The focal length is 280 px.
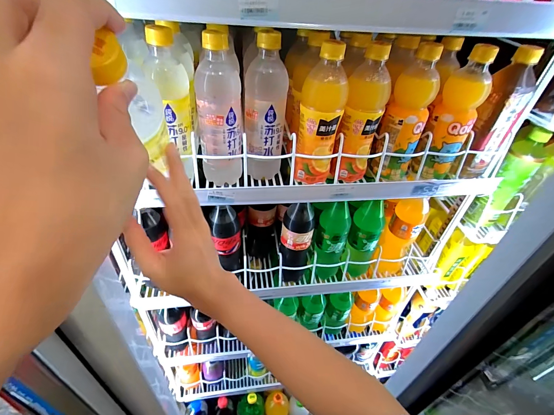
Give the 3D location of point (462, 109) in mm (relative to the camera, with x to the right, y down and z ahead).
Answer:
(280, -148, 431)

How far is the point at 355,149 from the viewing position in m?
0.445

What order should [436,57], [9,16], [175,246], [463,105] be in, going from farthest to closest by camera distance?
[463,105], [436,57], [175,246], [9,16]

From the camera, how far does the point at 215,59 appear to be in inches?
13.91

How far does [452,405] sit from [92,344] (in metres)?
1.178

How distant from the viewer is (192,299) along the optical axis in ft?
1.022

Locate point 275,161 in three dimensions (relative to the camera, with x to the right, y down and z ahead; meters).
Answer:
(-0.002, -0.078, 0.477)

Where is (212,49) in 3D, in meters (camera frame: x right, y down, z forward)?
(-0.078, -0.190, 0.343)

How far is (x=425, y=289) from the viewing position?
806 millimetres

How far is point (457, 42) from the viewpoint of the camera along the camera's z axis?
0.429m

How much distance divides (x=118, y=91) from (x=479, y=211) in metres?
0.689

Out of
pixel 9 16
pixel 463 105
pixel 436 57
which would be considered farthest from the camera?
pixel 463 105

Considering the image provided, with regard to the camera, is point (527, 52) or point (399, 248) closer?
point (527, 52)

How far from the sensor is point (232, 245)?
1.761 ft

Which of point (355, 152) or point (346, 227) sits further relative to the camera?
point (346, 227)

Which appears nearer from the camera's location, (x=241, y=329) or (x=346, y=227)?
(x=241, y=329)

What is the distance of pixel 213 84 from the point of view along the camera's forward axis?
0.366 meters

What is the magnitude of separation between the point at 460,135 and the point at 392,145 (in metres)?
0.105

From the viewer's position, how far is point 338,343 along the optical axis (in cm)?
82.3

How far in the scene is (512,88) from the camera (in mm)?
408

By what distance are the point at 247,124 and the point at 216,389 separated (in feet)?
3.068

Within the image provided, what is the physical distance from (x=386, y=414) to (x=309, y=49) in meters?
0.461
